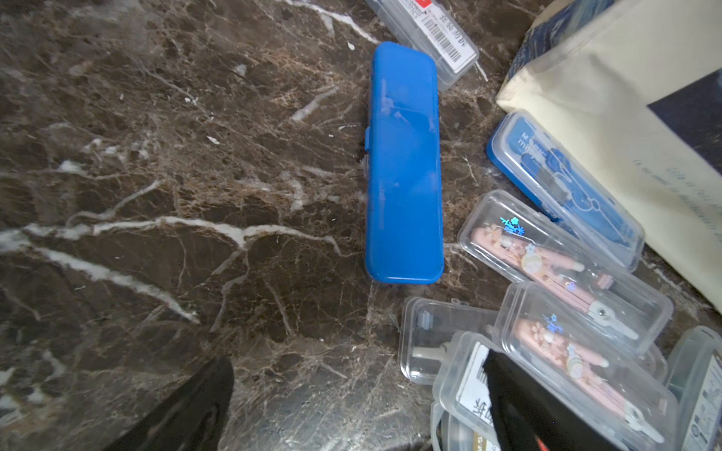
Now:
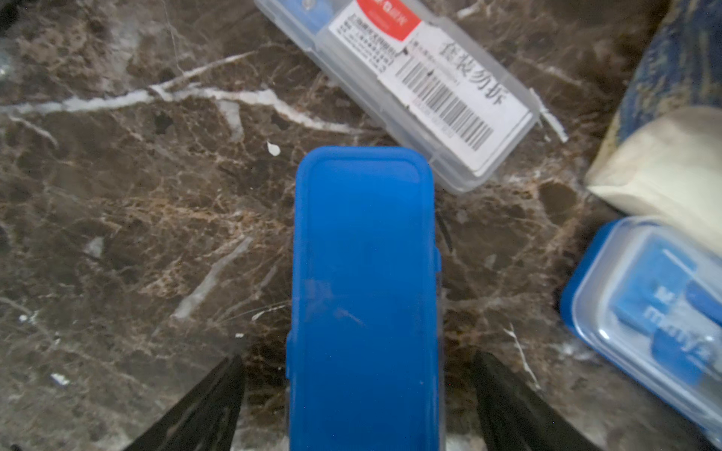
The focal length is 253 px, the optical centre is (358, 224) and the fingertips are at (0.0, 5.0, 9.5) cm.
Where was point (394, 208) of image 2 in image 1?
[422, 74]
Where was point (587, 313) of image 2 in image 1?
[497, 145]
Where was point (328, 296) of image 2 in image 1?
[392, 106]
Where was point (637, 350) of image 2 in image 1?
[516, 159]
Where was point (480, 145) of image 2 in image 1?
[456, 60]
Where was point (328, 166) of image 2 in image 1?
[391, 50]
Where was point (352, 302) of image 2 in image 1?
[403, 112]
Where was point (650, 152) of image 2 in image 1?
[519, 85]
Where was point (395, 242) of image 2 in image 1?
[423, 88]
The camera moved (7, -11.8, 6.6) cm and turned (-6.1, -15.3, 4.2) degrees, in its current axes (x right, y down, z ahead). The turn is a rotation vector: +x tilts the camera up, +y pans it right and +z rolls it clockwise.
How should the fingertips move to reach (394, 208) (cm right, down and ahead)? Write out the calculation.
Same point in image 1: (422, 74)
Lens distortion: small, but non-square pixels can throw off triangulation
Depth by eye ≈ 8.5 cm
Right of the camera = (x - centre x) · depth / focal length = (394 - 358) · 8.5 / 253 = 1.2 cm
Down from the camera = (y - centre y) · depth / focal length = (208 - 224) · 8.5 / 253 = -0.5 cm
Offset = (right, down, depth) - fingertips = (1.2, -0.5, 8.5) - (0.0, 5.0, 9.5) = (1.2, -5.5, -1.0) cm
If I closed now, would that point be between the fingertips? no
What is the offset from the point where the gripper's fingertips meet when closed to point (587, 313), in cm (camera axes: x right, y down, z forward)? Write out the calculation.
Same point in image 1: (497, 145)
Lens distortion: small
Without the rotation = (497, 145) rotated by (6.1, 15.3, -4.2) degrees = (604, 77)
Disparity in y = 77 - 313 = -236 px
Pixels from centre = 77 - 224 = -147 px
Depth = (focal length · move down - pixels from centre · move ahead) / disparity = (253 · (-11.8) - (-147) · 6.6) / (-236) = (-2985.4 - (-970.2)) / (-236) = -2015.2 / (-236) = 8.5 cm
Right of the camera ≈ 7.7 cm
Down from the camera ≈ 2.8 cm
Offset = (right, down, depth) - fingertips = (7.7, 2.8, 8.5) - (0.0, 5.0, 9.5) = (7.7, -2.2, -1.0) cm
If I closed now, would that point be between the fingertips? no
